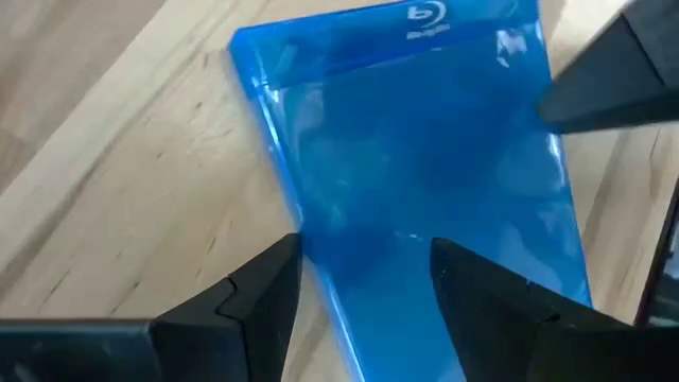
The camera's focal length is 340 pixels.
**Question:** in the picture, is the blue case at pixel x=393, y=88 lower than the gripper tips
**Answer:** no

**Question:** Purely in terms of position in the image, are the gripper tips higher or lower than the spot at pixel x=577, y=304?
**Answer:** higher

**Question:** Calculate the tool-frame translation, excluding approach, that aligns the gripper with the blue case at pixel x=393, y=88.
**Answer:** 0.7 cm right, then 4.9 cm up

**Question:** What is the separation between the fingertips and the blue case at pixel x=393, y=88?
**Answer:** 5.6 cm

